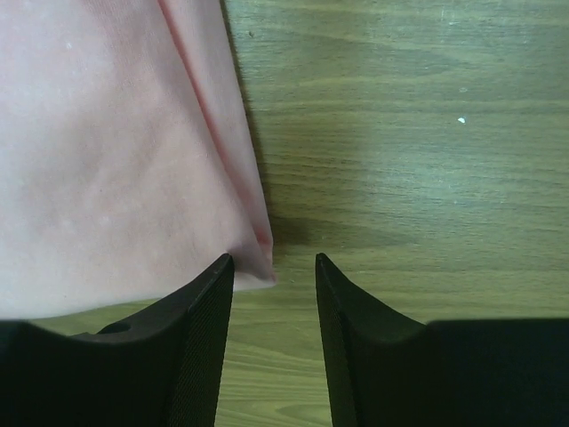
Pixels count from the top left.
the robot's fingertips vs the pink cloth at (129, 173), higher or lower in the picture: Lower
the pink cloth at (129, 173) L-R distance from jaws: Left 6 cm
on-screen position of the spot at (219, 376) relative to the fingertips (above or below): Below
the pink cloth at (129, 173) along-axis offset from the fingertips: 2 cm
